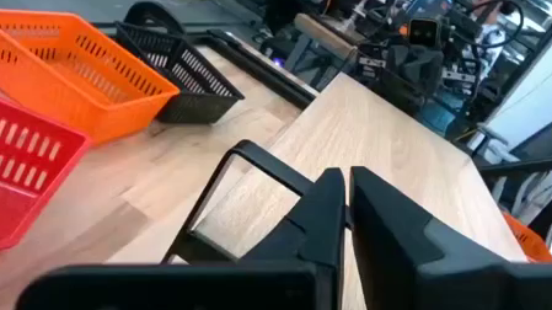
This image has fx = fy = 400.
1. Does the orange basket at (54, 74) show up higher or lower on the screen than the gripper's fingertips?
higher
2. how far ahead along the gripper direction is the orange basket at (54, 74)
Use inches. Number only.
8.5
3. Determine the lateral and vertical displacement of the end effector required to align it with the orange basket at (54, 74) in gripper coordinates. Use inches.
8.6 to the left; 0.9 down
